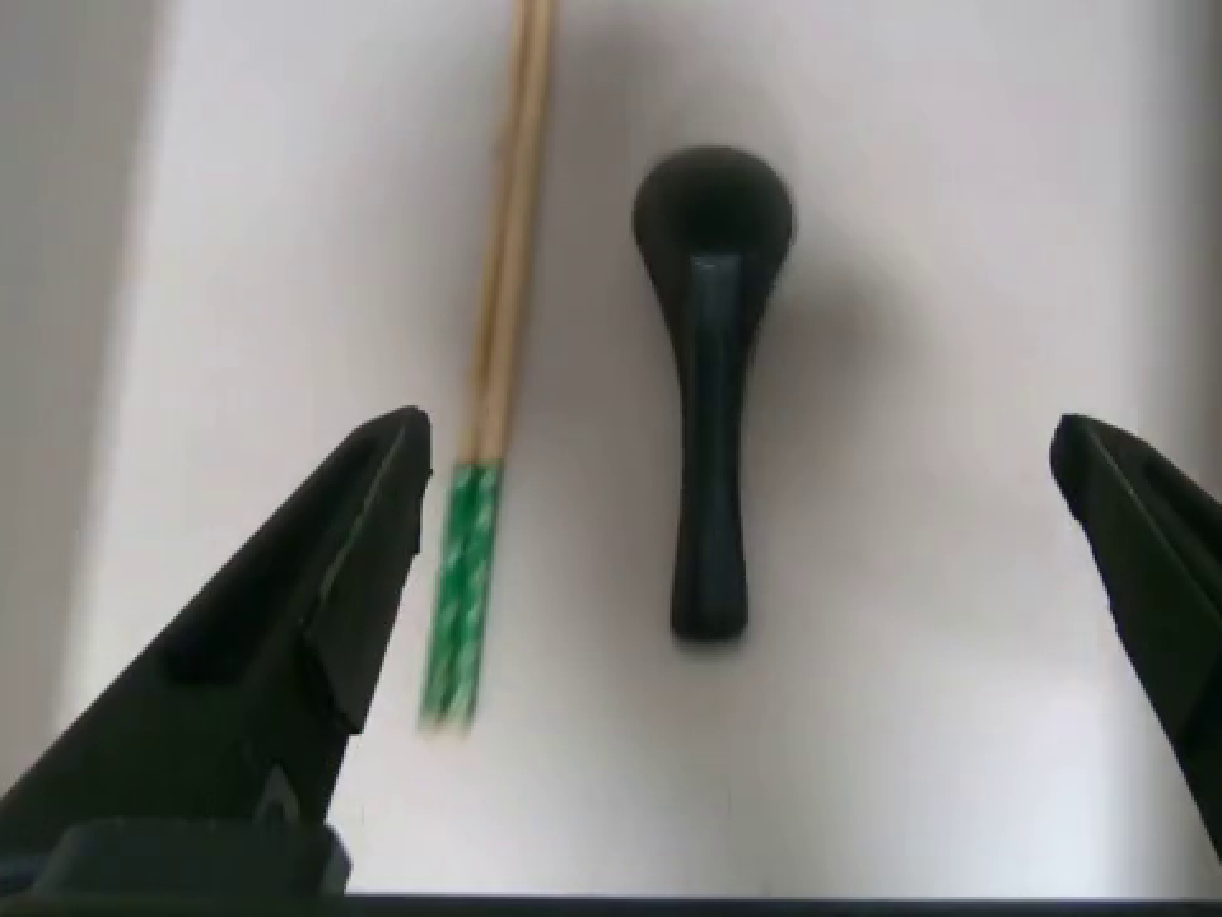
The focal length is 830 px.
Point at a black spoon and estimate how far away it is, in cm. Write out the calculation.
Location: (709, 205)
Edge pixels: (714, 149), (714, 640)
Apparent size = 640 - 149 = 491 px
Real size ≈ 13.7 cm
Depth = focal length · real size / apparent size = 830 · 13.7 / 491 = 23.2 cm
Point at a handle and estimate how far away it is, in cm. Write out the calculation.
Location: (709, 574)
Edge pixels: (710, 255), (710, 640)
Apparent size = 640 - 255 = 385 px
Real size ≈ 10.6 cm
Depth = focal length · real size / apparent size = 830 · 10.6 / 385 = 22.9 cm
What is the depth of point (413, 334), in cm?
24.8
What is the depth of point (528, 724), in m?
0.241
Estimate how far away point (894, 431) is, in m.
0.241
